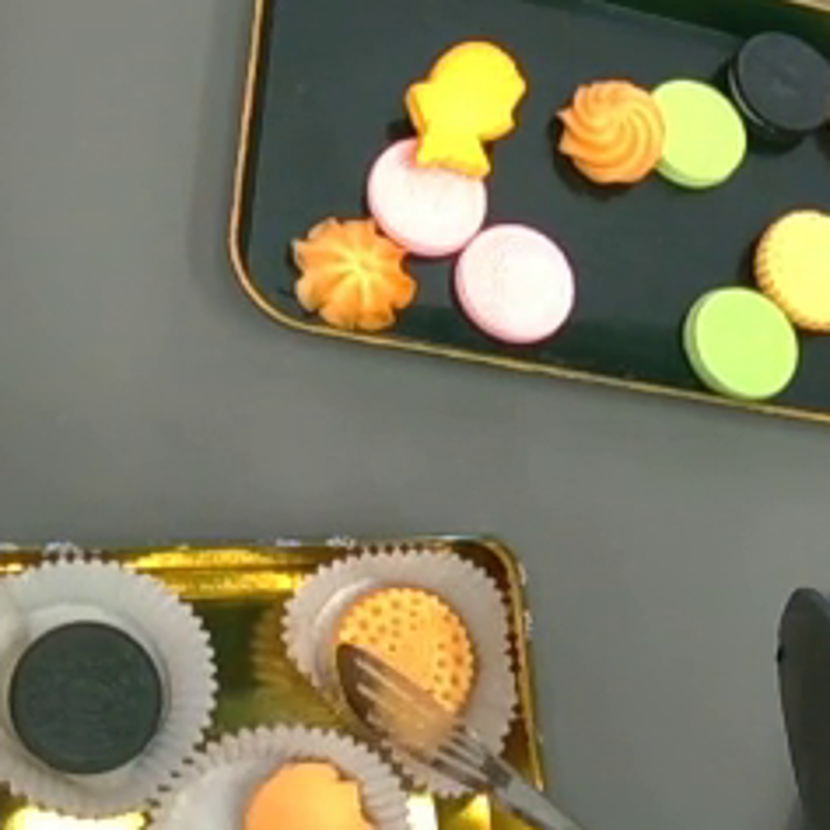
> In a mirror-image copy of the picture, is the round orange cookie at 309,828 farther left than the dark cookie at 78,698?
yes
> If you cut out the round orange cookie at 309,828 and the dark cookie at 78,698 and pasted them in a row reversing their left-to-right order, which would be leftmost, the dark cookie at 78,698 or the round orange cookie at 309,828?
the round orange cookie
